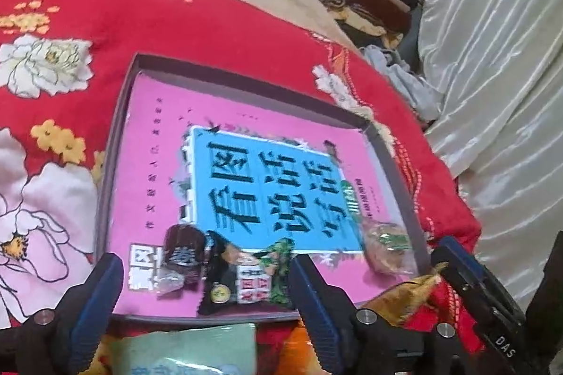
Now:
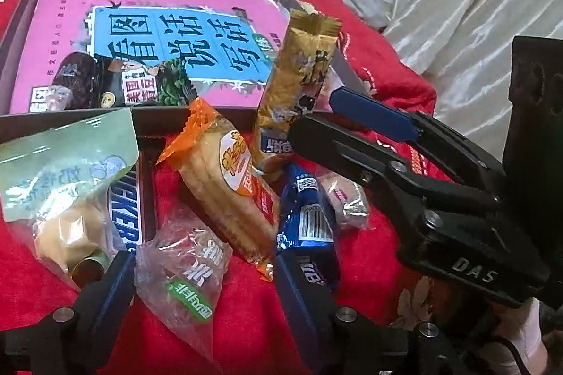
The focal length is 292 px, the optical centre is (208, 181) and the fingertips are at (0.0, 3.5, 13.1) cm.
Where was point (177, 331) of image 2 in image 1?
out of view
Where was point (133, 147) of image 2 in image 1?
[251, 361]
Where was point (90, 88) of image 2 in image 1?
[204, 276]
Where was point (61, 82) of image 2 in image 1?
[176, 269]
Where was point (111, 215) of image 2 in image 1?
out of view
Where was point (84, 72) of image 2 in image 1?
[200, 260]
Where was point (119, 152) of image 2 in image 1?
[236, 362]
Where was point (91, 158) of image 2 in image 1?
[210, 363]
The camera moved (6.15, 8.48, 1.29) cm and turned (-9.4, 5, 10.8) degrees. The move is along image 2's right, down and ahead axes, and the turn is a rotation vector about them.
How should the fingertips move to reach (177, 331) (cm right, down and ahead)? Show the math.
Same point in image 1: out of view, so can't triangulate
Depth ≈ 11.4 cm
Right of the camera ≈ -1.4 cm
Down from the camera ≈ 6.5 cm
Offset = (right, down, depth) - fingertips = (-1.4, 6.5, 11.4) - (0.0, 3.5, 13.1) = (-1.4, 3.0, -1.7) cm
Between the fingers? no
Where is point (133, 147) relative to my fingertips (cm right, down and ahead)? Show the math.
Same point in image 1: (251, 361)
Lens distortion: too large to triangulate
Depth ≈ 13.5 cm
Right of the camera = (x - centre x) · depth / focal length = (133 - 208) · 13.5 / 292 = -3.5 cm
Down from the camera = (y - centre y) · depth / focal length = (147 - 181) · 13.5 / 292 = -1.6 cm
Offset = (right, down, depth) - fingertips = (-3.5, -1.6, 13.5) - (0.0, 3.5, 13.1) = (-3.5, -5.1, 0.4) cm
Between the fingers? no
